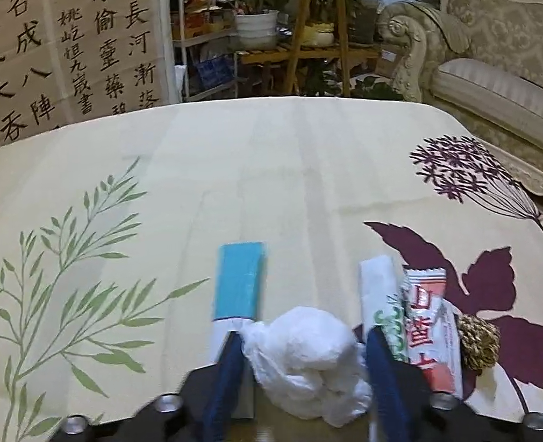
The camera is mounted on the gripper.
Given the crumpled white tissue wad at (308, 370) and the point at (406, 158), return the one farther from the camera.
The point at (406, 158)
Can you tell how far the point at (498, 189) is from the camera? A rough figure will do.
Roughly 9 inches
Give me the range from the camera to the small woven brown ball at (478, 343). A rough figure will do.
Roughly 5 inches
Distance, the flowered tablecloth at (85, 198) to the point at (130, 367)? A rough figure will do.
Roughly 6 inches
Which lies at the greater depth: the red-and-white snack packet at (429, 322) or the flowered tablecloth at (85, 198)?
The flowered tablecloth
